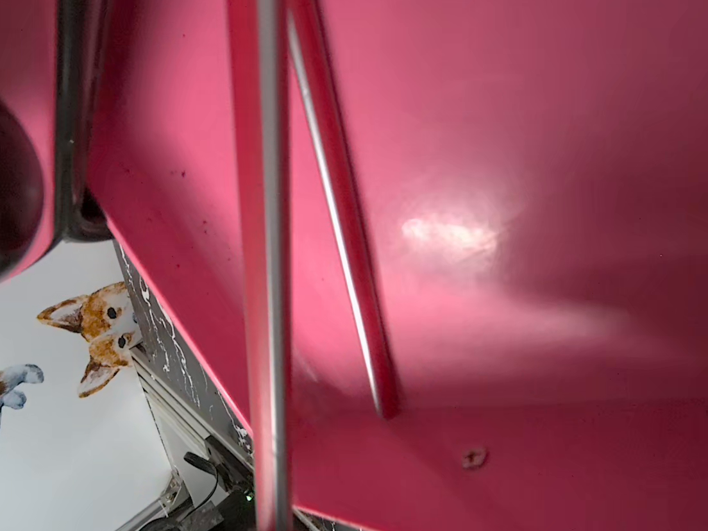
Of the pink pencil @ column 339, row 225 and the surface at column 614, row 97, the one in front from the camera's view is the surface at column 614, row 97.
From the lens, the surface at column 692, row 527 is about 7.3 cm away.
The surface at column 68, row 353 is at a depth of 53.2 cm.
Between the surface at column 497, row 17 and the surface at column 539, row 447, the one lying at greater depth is the surface at column 539, row 447.
